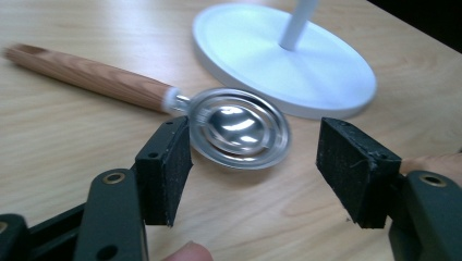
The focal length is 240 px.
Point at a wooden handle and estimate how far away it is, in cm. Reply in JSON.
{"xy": [118, 84], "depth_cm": 15.2}
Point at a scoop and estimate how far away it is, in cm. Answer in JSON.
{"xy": [240, 132], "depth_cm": 15.8}
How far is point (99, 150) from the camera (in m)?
0.14
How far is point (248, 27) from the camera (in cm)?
27.5
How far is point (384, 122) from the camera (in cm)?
22.8
